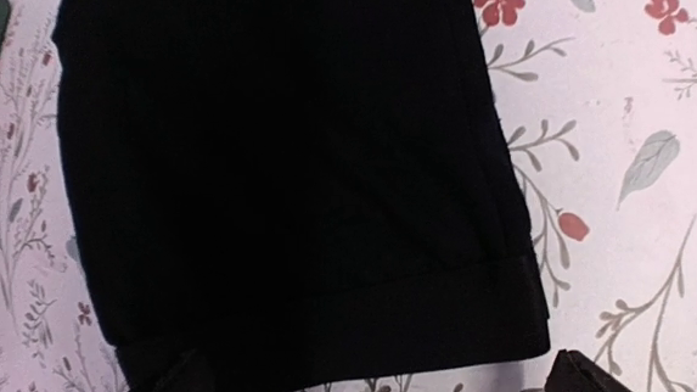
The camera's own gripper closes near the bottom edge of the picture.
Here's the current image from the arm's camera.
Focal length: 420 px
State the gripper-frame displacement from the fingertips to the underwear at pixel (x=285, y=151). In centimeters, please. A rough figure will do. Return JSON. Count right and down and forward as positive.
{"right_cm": -3, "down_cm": -3, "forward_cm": 6}

